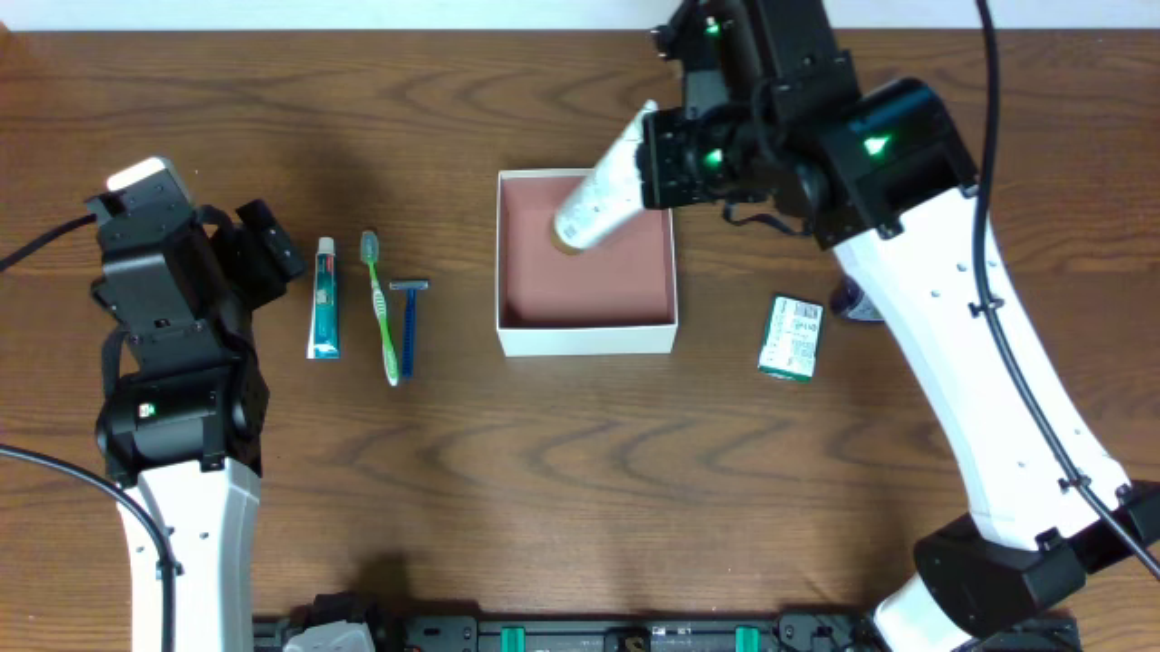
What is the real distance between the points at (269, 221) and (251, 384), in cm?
18.0
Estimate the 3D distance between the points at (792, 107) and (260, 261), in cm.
40.5
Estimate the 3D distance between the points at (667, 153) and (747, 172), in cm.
6.9
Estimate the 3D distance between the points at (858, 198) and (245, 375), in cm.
36.6
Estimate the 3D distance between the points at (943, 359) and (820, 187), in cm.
10.7
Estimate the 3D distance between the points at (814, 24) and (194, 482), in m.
0.42
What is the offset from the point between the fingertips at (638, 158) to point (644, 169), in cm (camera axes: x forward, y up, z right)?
-1.5, -1.2, 0.3
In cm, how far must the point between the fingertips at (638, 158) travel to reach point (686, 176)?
10.3
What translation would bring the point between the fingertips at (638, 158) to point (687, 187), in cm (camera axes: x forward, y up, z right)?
-9.2, -3.9, 2.7
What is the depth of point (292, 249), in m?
0.65
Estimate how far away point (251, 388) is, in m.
0.51
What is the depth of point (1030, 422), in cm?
40.5
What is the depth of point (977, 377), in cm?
40.7
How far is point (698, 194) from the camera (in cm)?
57.7
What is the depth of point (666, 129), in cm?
55.7
